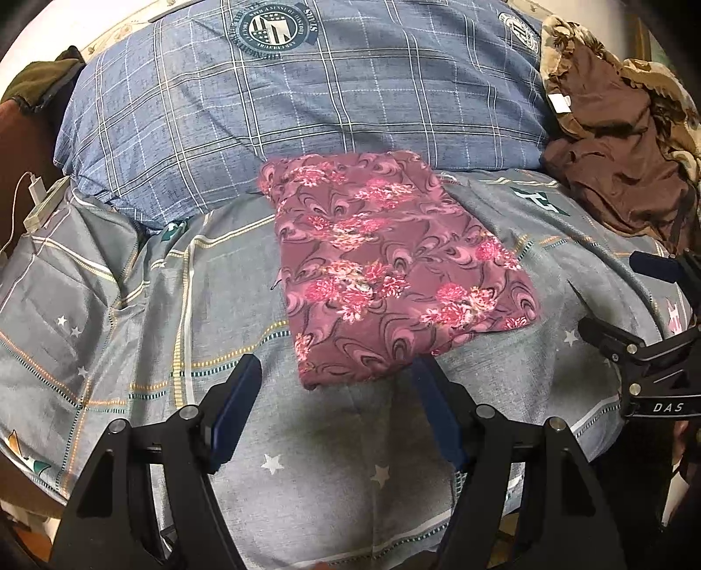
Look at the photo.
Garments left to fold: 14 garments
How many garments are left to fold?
There are 14 garments left to fold.
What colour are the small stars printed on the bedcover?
White or off-white
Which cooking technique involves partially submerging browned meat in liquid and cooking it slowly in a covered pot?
Braising
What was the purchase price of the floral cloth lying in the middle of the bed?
I cannot tell the price of the floral cloth from the photo.
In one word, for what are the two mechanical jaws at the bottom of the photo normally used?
Gripping
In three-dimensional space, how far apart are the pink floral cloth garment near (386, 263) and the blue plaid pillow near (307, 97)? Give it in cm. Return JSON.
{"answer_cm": 33}
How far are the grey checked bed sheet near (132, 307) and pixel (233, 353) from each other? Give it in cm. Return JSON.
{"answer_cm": 19}
